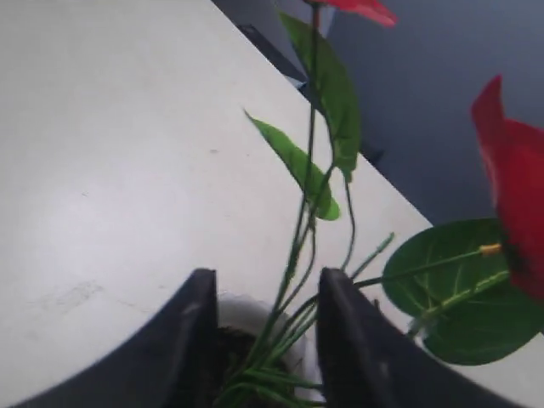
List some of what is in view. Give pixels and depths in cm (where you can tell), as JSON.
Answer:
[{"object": "red bloom", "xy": [510, 195], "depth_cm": 15.2}, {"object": "thin green stems", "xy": [297, 237]}]

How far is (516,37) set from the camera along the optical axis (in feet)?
2.083

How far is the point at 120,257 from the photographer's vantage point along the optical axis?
386 mm

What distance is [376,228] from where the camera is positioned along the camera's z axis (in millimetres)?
495

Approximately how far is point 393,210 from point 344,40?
1.678 ft

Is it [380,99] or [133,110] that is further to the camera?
[380,99]

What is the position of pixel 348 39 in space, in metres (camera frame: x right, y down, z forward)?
(0.165, -0.308, 0.892)

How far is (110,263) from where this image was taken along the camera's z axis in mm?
380

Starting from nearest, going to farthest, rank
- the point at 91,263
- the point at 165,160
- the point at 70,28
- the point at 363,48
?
the point at 91,263
the point at 165,160
the point at 70,28
the point at 363,48

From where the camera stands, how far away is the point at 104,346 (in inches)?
13.06

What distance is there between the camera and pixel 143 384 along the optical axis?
0.064 m

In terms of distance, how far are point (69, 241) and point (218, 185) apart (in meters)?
0.164

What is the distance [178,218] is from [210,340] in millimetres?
328

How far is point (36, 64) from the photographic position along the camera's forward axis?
542mm

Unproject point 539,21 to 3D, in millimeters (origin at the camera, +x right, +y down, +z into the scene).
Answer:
(384, -234, 604)

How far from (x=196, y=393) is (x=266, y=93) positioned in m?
0.563

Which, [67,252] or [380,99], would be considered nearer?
[67,252]

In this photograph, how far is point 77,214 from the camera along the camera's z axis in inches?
15.99
